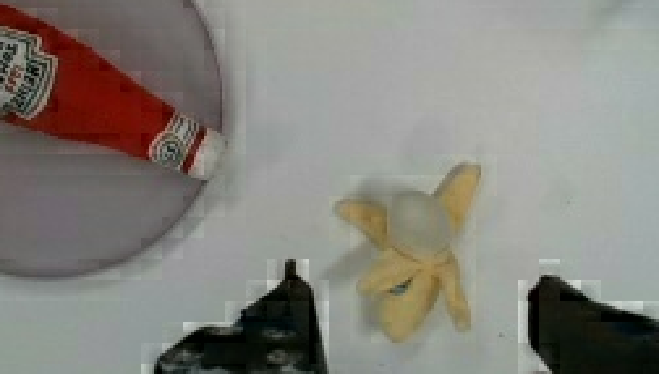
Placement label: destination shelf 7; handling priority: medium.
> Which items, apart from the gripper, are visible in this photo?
A round plate, a red ketchup bottle-shaped item and a yellow object resembling a peeled banana are visible.
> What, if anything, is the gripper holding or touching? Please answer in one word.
Nothing
> Could you estimate how far the banana at column 406, row 260 is from the camera, in inches? Tell me briefly.
I'd say 22.6 in.
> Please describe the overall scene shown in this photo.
The photo shows a pale, plain surface with a red ketchup bottle-shaped item resting on a round, purplish-grey plate at the upper left. Near the centre lies a yellow object resembling a partly peeled banana with a pale, rounded tip. Two dark gripper fingers are visible along the lower edge.
> Judging from the image, how far is pixel column 388, row 359 from the banana at column 406, row 260, in inches? Tell me briefly.
Approximately 2.8 in.
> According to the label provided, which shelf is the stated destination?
The stated destination is shelf 7.
